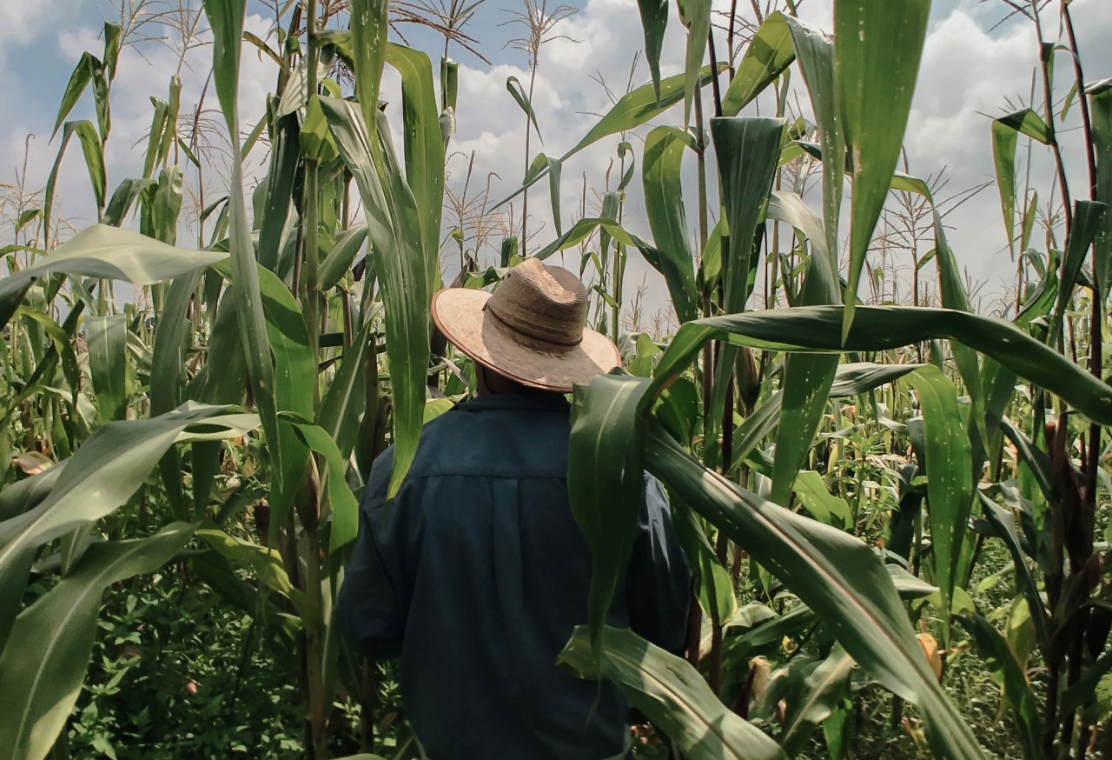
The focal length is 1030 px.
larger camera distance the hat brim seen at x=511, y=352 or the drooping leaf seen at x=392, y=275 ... The hat brim
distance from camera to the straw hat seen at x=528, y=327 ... 1.9 metres
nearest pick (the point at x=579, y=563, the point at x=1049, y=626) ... The point at x=579, y=563
